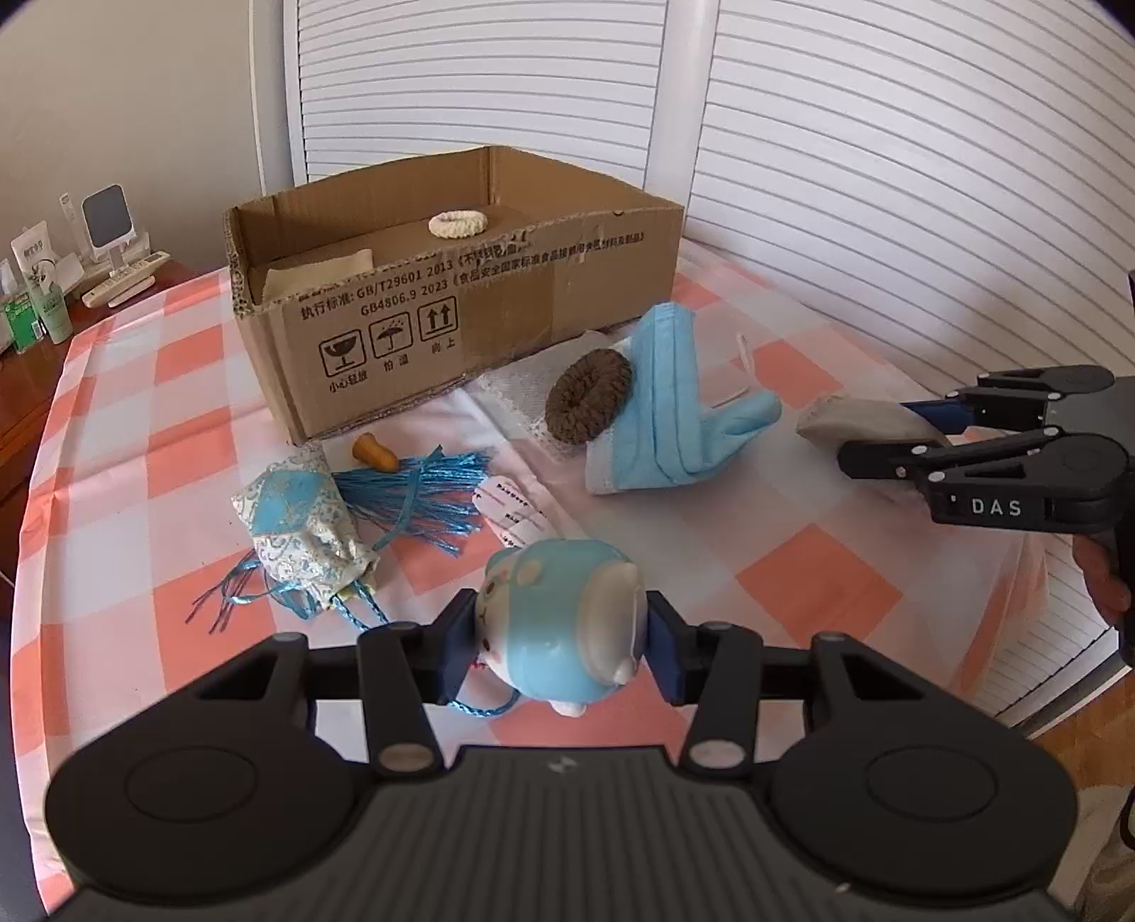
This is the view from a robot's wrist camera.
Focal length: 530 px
In this shot, the vertical image direction of the cardboard box at (x=577, y=251) with respect to the light blue round toy is up.
toward the cardboard box at (x=577, y=251), the camera-relative depth direction for the light blue round toy: farther
Pushing the brown scrunchie to the light blue round toy moves it, in depth from the camera, closer
Looking at the image, the cardboard box at (x=577, y=251) is positioned relative to the brown scrunchie in this vertical direction: up.
